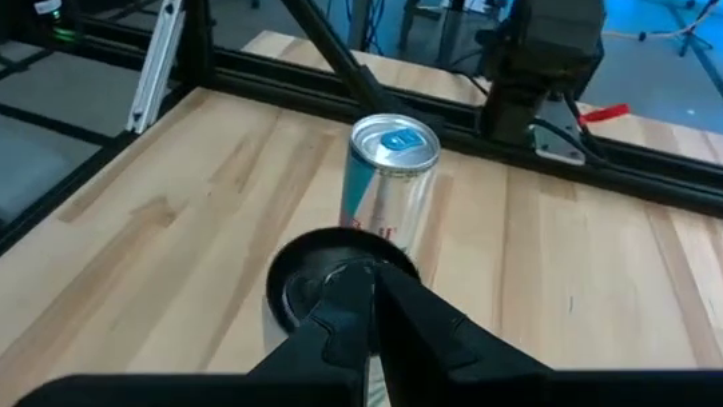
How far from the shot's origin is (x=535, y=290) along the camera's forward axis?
35.7 cm

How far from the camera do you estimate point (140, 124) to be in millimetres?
441

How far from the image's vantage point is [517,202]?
17.22 inches

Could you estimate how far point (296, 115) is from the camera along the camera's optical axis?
504 mm

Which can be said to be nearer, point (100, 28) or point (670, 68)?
point (100, 28)

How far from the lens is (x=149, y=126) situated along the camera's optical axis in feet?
1.48

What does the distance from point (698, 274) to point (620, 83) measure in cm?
265.4

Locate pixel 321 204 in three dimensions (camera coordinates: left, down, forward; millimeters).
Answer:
(37, 1, 399)

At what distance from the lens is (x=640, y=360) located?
32.2cm

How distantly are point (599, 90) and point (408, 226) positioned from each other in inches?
105.84

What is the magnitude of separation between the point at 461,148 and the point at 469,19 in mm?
2586

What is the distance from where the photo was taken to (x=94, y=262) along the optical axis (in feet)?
1.05

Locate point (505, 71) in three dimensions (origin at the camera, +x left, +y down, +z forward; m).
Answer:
(-0.138, -0.127, 0.425)

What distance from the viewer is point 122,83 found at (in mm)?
507

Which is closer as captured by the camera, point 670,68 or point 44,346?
point 44,346

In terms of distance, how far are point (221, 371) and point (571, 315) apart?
10.39 inches

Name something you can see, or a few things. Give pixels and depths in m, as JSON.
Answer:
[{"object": "dark-topped can", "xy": [293, 266], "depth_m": 0.149}]

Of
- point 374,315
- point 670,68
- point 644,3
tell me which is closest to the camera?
point 374,315
